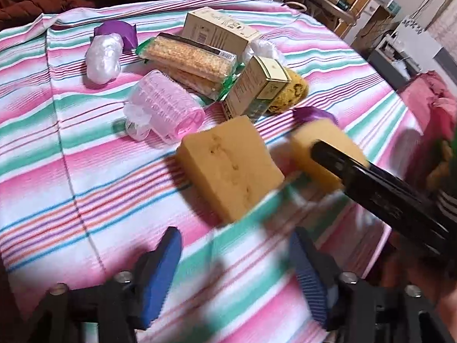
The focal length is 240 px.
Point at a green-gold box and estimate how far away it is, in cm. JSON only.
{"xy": [260, 84], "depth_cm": 19.2}
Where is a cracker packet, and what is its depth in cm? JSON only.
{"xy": [186, 57], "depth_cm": 22.1}
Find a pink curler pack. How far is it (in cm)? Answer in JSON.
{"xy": [159, 108], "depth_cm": 18.3}
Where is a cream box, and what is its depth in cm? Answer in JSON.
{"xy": [217, 26], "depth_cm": 26.7}
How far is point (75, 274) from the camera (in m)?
0.116
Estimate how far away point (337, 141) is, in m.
0.210
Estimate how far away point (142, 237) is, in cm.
14.8
